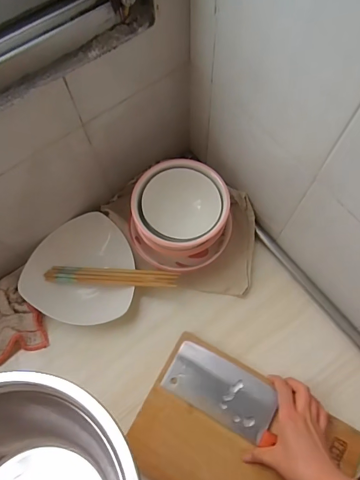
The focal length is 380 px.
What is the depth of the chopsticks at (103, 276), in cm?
65.1
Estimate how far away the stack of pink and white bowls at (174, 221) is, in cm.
63.2
